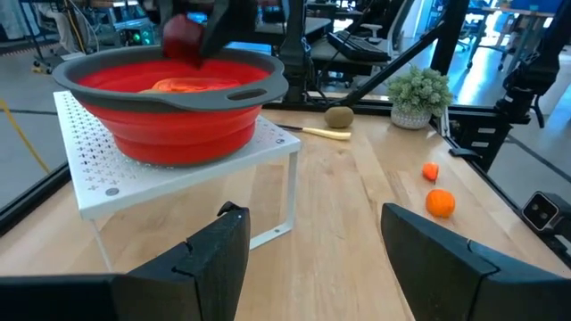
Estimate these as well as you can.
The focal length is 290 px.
Query: How far should you strafe to line up with the orange ball at (441, 203)?
[1] 21.7 cm to the left [2] 21.7 cm to the right
Result: [2] 21.7 cm to the right
Query: Still short of the orange ball at (441, 203) after the jaws advance 20 cm straight ahead?
[1] No [2] Yes
Result: [2] Yes
